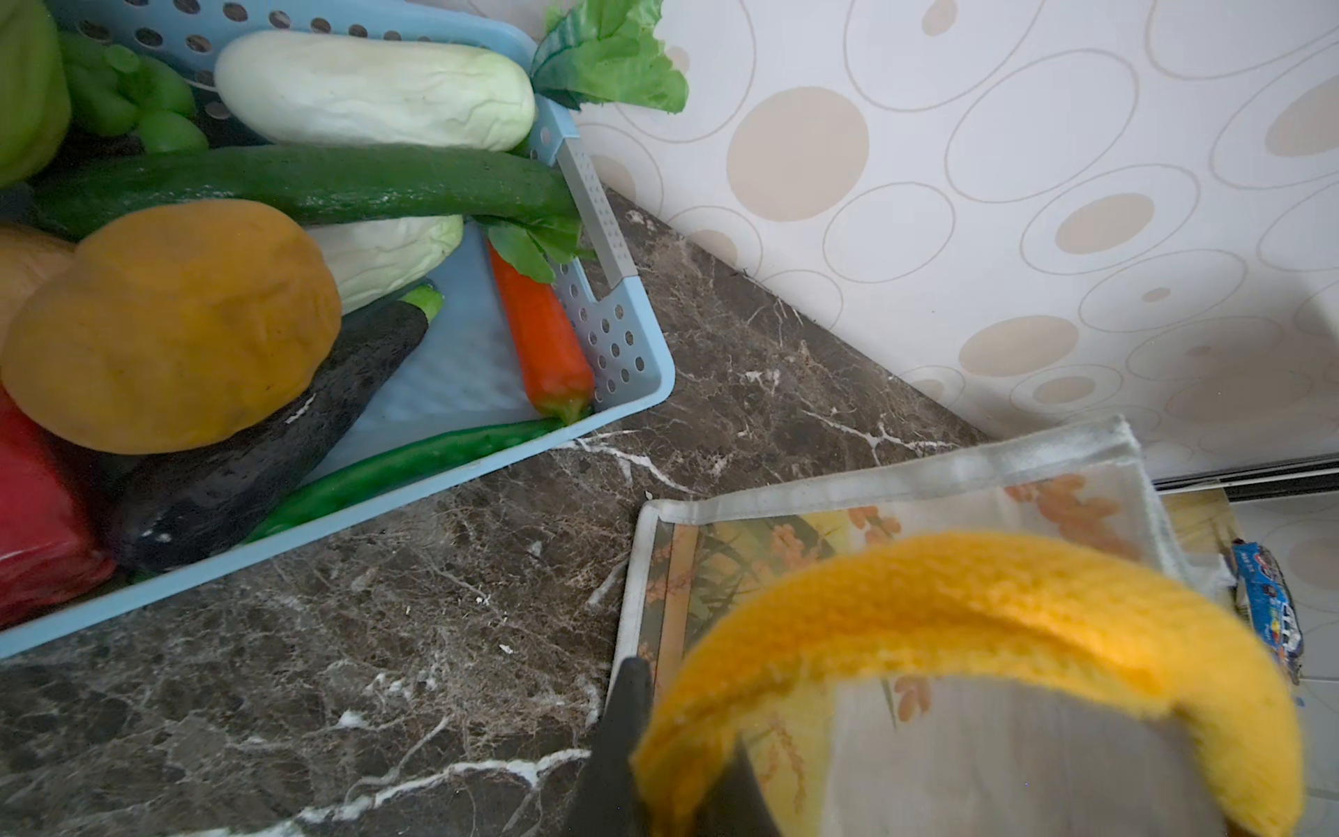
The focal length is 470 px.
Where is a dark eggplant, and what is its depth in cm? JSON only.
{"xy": [192, 501], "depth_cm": 15.6}
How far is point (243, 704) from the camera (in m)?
0.19
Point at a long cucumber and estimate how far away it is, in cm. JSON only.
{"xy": [374, 181], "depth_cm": 19.9}
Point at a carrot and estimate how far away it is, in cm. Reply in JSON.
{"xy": [555, 370], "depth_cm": 25.6}
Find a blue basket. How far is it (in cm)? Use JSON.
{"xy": [453, 388], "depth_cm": 26.1}
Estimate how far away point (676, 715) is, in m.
0.07
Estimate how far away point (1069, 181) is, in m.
0.34
